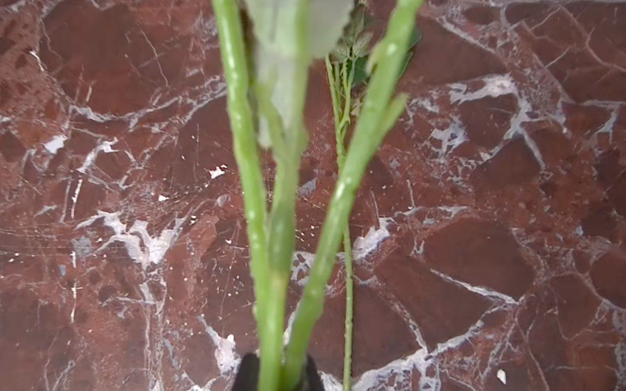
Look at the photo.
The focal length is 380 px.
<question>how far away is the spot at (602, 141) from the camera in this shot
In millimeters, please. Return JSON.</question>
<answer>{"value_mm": 311}</answer>
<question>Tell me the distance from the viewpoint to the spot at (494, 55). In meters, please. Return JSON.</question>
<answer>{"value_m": 0.326}</answer>
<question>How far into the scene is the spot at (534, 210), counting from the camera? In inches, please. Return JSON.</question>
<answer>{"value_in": 11.9}</answer>
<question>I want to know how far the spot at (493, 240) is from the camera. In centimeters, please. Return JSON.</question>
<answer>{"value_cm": 30.1}</answer>
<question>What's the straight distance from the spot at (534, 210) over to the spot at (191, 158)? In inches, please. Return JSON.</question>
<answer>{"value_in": 10.6}</answer>
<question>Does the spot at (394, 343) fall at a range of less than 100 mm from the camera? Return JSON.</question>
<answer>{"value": false}</answer>
